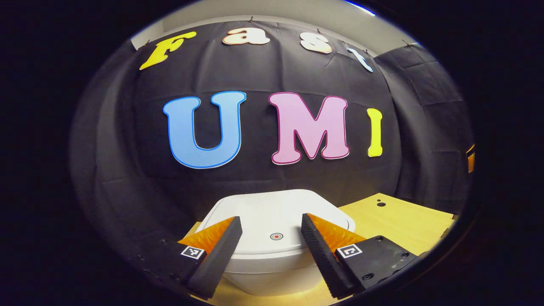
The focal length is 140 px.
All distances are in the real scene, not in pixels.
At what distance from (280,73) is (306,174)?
1.606 feet

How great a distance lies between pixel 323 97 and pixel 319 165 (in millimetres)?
338

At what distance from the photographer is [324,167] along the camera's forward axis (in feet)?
1.860

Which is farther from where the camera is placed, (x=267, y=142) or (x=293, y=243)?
(x=267, y=142)

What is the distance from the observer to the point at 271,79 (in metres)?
0.450

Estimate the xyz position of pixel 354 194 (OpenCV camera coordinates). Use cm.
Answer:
(46.6, 23.9, 64.5)

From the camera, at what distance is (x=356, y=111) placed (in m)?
0.526

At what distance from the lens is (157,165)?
42.4 cm

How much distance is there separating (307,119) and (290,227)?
458mm

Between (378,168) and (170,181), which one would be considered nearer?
(170,181)

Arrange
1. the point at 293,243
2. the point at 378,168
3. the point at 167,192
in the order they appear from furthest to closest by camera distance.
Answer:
the point at 378,168
the point at 167,192
the point at 293,243

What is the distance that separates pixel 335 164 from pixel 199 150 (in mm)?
575

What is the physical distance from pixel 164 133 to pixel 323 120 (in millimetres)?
648

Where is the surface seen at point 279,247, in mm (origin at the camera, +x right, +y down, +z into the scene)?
(7, 106, 111)

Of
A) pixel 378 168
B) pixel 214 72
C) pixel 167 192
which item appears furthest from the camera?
pixel 378 168

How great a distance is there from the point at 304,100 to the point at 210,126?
1.240ft

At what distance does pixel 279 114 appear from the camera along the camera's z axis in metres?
0.483

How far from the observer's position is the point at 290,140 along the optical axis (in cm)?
51.1

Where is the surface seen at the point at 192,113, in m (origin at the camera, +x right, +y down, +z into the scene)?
(-0.294, -0.181, 0.413)

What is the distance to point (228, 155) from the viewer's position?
479 millimetres

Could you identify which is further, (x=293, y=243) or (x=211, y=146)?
(x=211, y=146)

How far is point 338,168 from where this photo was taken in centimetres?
58.2

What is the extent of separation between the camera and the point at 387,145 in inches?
23.98
